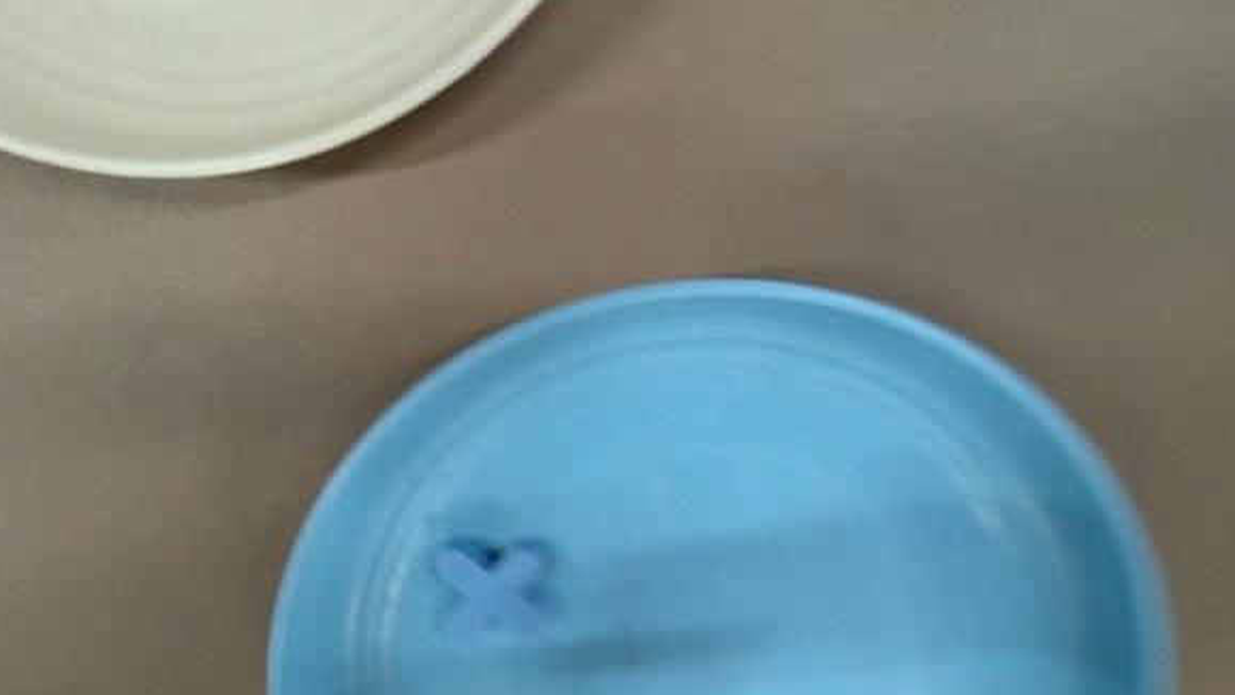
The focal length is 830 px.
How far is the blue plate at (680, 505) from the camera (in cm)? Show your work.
True span ≈ 19.1 cm
Opposite edges: (271, 683), (1149, 544)
Span in pixels = √((1149 - 271)² + (683 - 544)²) = 889 px
Depth = focal length × true span / span in pixels = 830 × 19.1 / 889 = 17.8 cm
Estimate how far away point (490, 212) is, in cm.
18.3
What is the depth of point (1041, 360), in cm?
18.9
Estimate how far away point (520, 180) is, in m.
0.181
